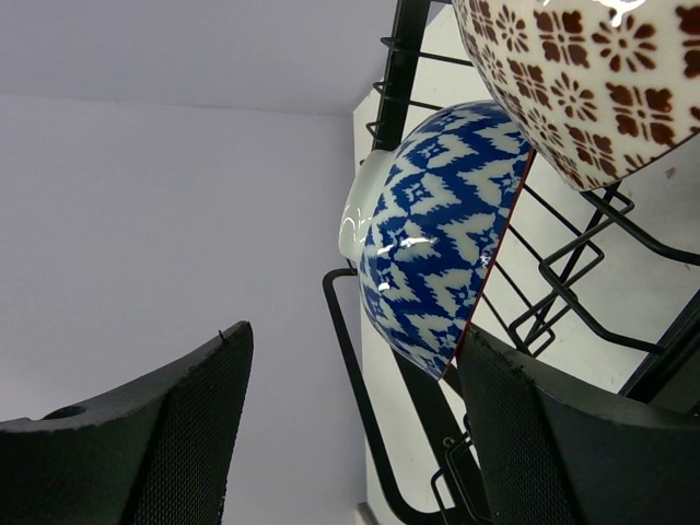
sensor-to-spot at pixel (68,280) distance: 26 inches.
the spot at pixel (1,279) depth: 25 inches.
farther of the spot at pixel (387,378) and the spot at pixel (410,211): The spot at pixel (387,378).
